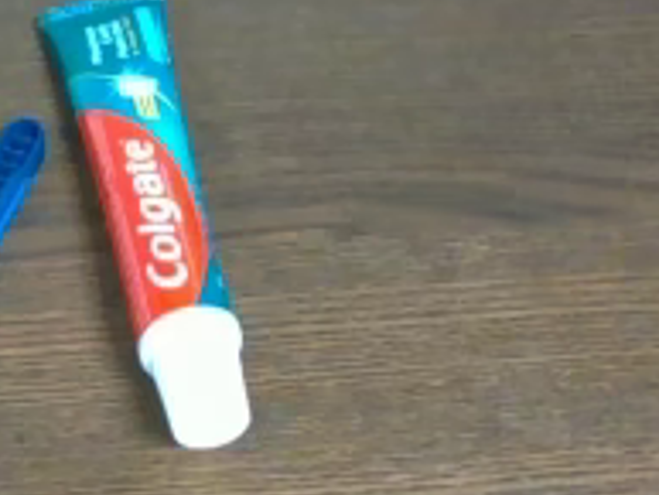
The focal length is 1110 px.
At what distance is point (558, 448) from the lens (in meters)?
0.245

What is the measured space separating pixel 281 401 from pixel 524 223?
81 millimetres

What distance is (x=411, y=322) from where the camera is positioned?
261 mm

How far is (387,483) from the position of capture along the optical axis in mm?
233

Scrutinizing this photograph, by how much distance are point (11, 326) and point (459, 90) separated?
0.139m

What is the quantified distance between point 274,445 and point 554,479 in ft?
0.191

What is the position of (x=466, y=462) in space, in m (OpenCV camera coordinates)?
(0.028, 0.045, 0.239)

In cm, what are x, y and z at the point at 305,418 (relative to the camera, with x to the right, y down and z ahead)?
(-0.6, 3.7, 24.0)

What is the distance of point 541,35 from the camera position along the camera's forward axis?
0.332 metres

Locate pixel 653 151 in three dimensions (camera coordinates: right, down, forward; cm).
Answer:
(8.1, -2.4, 30.8)

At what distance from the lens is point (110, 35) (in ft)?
0.961

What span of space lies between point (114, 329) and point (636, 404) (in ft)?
0.380

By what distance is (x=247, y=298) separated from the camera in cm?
25.9

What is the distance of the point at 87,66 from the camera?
0.285m

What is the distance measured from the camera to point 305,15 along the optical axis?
1.072 ft

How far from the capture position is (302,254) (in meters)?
0.270
